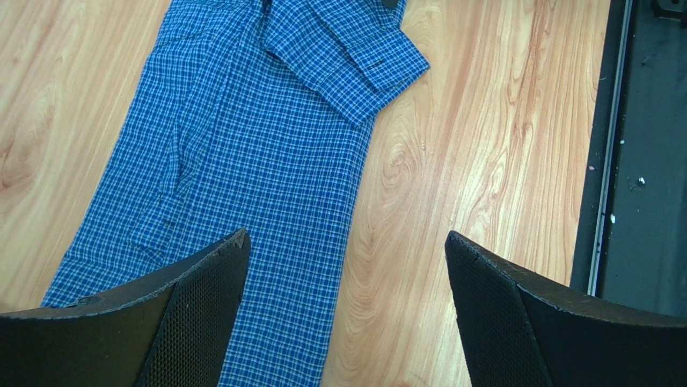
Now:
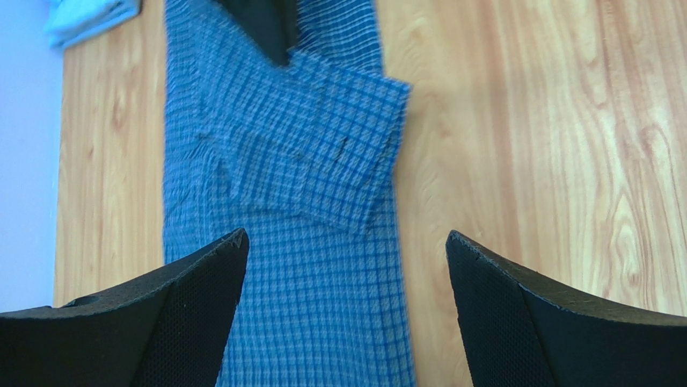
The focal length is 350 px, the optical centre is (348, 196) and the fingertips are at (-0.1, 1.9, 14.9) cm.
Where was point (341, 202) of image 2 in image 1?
[353, 98]
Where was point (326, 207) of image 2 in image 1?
[340, 95]
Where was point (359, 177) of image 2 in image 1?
[375, 87]
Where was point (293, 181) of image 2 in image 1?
[326, 65]
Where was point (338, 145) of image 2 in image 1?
[375, 61]
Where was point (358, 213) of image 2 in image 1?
[361, 111]
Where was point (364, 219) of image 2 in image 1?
[362, 117]
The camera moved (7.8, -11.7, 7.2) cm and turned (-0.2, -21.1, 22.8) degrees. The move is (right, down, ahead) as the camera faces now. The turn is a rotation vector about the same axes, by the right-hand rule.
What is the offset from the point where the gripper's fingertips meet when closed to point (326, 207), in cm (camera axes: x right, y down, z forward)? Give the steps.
Match in image 1: (340, 95)
Lens distortion: small
Without the rotation = (340, 95) rotated by (0.2, 21.1, -22.8) degrees = (428, 75)
Parallax in y = 75 - 207 = -132 px
Pixels from centre = 75 - 196 = -121 px
Depth = (focal length × move down - pixels from centre × move ahead) / parallax = (350 × (-11.7) - (-121) × 7.2) / (-132) = (-4095 - (-871.2)) / (-132) = -3223.8 / (-132) = 24.4 cm
Right of the camera = (x - centre x) × depth / focal length = (326 - 348) × 24.4 / 350 = -1.5 cm
Down from the camera = (y - centre y) × depth / focal length = (207 - 196) × 24.4 / 350 = 0.8 cm
From the fingertips = (right, down, depth) - fingertips = (-1.5, 0.8, 24.4) - (-0.1, 1.9, 14.9) = (-1.4, -1.1, 9.5) cm
Between the fingers? no
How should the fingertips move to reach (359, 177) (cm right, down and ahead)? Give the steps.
Match in image 1: (375, 87)
Lens distortion: small
Without the rotation = (375, 87) rotated by (0.2, 21.1, -22.8) degrees = (460, 48)
Parallax in y = 48 - 177 = -129 px
Pixels from centre = 48 - 196 = -148 px
Depth = (focal length × move down - pixels from centre × move ahead) / parallax = (350 × (-11.7) - (-148) × 7.2) / (-129) = (-4095 - (-1065.6)) / (-129) = -3029.4 / (-129) = 23.5 cm
Right of the camera = (x - centre x) × depth / focal length = (359 - 348) × 23.5 / 350 = 0.7 cm
Down from the camera = (y - centre y) × depth / focal length = (177 - 196) × 23.5 / 350 = -1.3 cm
From the fingertips = (right, down, depth) - fingertips = (0.7, -1.3, 23.5) - (-0.1, 1.9, 14.9) = (0.8, -3.2, 8.6) cm
Between the fingers? no
